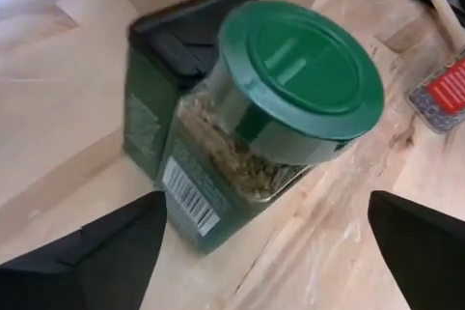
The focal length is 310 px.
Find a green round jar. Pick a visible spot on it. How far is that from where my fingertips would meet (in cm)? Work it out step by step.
Where the fingertips would meet: at (260, 208), depth: about 11.0 cm
Green round jar: at (293, 86), depth: about 7.9 cm
Ahead = object depth - fingertip depth = 7.9 - 11.0 = -3.1 cm
Right of the fingertips: about 0.6 cm
Down from the fingertips: about -3.6 cm
Total distance = sqrt(ahead^2 + right^2 + down^2) = sqrt((-3.1)^2 + 0.6^2 + (-3.6)^2) = 4.8 cm
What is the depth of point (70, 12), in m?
0.209
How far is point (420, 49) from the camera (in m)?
0.331
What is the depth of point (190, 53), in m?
0.110
